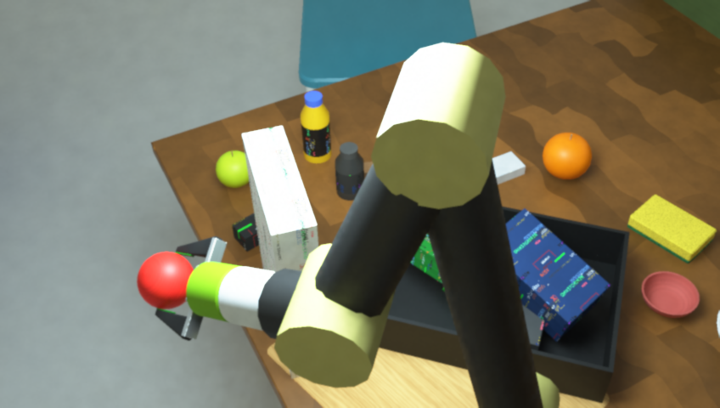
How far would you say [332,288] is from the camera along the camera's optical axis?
0.725 meters

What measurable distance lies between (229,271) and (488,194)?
0.296m

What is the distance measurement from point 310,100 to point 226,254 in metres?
0.295

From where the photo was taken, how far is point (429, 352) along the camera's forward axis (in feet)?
3.851

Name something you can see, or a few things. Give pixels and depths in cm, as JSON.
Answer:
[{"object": "bottle", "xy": [315, 128], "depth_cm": 143.2}, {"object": "box", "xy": [552, 275], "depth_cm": 116.7}]

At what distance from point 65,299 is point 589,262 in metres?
1.358

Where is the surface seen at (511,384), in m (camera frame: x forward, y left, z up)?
(0.843, -0.154, -0.183)

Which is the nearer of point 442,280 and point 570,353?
point 442,280

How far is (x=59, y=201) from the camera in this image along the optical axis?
233.8cm

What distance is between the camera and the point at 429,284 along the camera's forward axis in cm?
128.2

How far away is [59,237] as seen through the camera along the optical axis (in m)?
2.238

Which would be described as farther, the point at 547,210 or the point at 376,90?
the point at 376,90

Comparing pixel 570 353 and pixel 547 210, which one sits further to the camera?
pixel 547 210

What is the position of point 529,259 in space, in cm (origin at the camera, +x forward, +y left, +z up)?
(117.8, -24.0, -7.9)

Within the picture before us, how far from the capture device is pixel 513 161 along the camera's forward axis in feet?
4.766

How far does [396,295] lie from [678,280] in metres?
0.428

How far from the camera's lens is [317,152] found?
4.824ft

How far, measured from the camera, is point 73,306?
2.071 m
